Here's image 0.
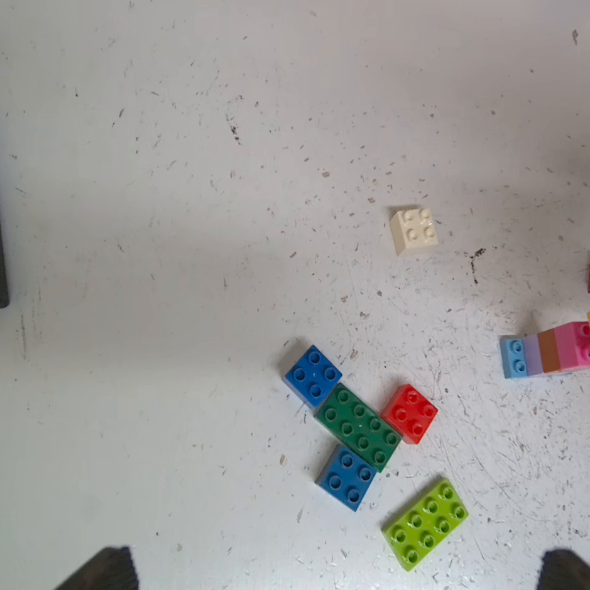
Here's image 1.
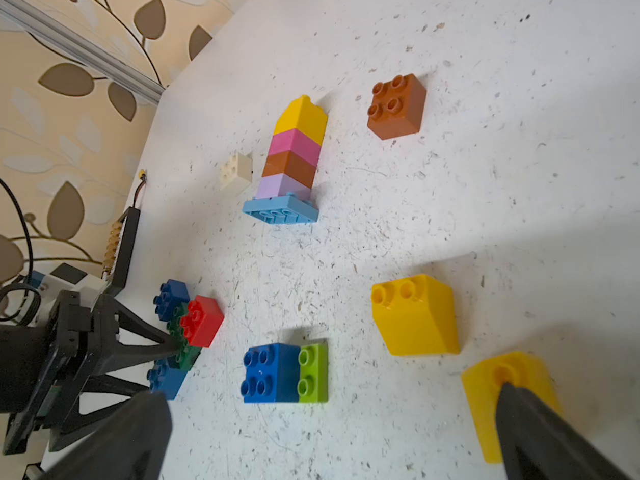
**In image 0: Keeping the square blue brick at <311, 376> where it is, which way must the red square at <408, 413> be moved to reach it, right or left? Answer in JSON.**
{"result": "left"}

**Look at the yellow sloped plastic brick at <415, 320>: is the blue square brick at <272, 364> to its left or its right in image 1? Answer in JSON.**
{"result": "left"}

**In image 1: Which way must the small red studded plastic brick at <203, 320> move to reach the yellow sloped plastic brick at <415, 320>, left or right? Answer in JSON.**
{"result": "right"}

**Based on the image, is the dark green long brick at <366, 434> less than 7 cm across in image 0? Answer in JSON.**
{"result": true}

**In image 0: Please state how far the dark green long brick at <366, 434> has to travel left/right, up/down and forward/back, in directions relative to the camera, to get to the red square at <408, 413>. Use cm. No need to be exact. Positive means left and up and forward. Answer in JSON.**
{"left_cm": -3, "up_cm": 1, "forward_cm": 1}

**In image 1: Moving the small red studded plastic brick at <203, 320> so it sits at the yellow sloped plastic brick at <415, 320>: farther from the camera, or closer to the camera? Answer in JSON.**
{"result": "closer"}

